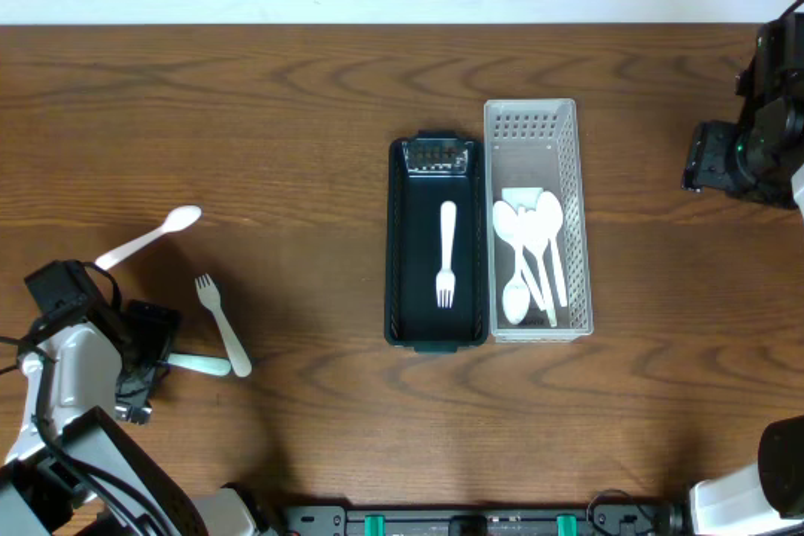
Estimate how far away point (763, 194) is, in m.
0.66
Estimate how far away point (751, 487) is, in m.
0.57
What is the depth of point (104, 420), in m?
0.45
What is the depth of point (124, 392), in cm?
77.9
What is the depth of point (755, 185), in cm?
62.9
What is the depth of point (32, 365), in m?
0.56
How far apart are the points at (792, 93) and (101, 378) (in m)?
0.59
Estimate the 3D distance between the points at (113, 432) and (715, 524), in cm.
53.0
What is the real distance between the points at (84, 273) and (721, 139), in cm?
66.4
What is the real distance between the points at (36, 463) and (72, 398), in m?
0.06
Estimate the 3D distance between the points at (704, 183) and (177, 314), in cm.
61.1
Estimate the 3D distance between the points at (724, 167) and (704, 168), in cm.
1.8
